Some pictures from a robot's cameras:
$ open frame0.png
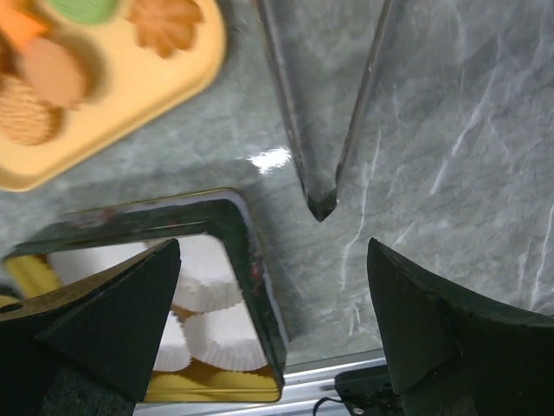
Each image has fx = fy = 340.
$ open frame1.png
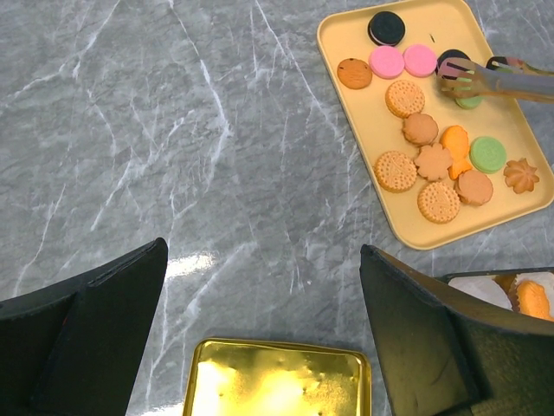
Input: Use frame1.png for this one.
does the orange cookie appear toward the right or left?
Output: Right
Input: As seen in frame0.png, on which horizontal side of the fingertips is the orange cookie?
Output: Left
